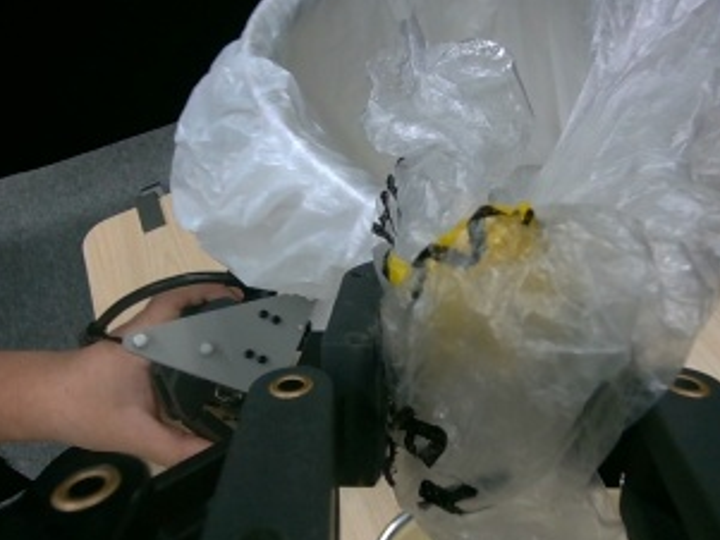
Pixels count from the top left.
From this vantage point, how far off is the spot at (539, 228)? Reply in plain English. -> The depth is 2.6 inches.
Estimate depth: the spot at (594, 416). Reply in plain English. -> It's 2.6 inches away.
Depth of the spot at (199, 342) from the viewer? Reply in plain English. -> It's about 9.4 inches away.
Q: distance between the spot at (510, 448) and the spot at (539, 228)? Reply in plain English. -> approx 1.2 inches
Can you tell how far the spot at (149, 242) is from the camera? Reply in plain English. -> 19.1 inches.
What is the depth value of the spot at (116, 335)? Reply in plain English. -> Maybe 12.2 inches.
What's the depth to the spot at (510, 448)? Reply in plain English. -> Roughly 2.8 inches.
